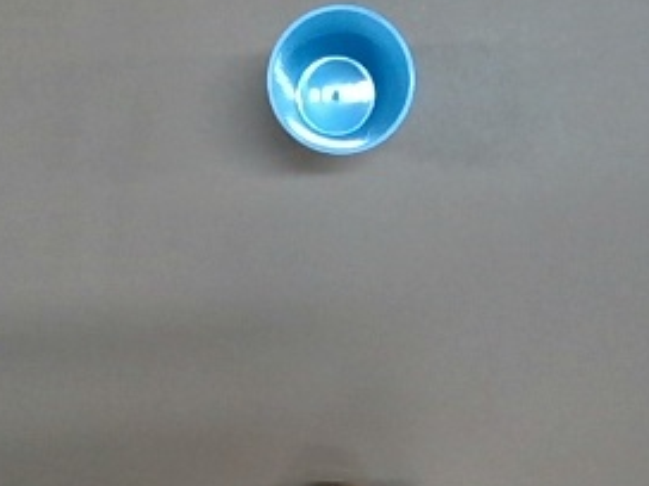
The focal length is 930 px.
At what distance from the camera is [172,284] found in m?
0.64

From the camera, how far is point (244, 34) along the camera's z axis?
62.5cm

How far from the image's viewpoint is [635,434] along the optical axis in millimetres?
650

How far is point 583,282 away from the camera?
25.21 inches

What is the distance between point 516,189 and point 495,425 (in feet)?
0.55

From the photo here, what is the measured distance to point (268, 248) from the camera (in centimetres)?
63.7

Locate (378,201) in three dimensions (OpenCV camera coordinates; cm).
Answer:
(3.7, -2.8, 63.5)

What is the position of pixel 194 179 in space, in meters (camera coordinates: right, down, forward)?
(-0.088, -0.042, 0.633)

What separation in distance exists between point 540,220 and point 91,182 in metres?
0.31

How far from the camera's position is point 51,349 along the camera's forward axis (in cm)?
64.1

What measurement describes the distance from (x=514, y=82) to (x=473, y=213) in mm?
92

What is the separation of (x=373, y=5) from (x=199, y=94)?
0.427 ft

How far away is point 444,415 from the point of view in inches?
25.50

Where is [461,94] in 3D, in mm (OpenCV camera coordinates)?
(92, -99, 629)

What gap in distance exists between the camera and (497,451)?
25.60 inches

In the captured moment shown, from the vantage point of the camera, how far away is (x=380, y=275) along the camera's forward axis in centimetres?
63.9

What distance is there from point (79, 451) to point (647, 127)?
1.490ft

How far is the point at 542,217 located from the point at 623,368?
122 millimetres
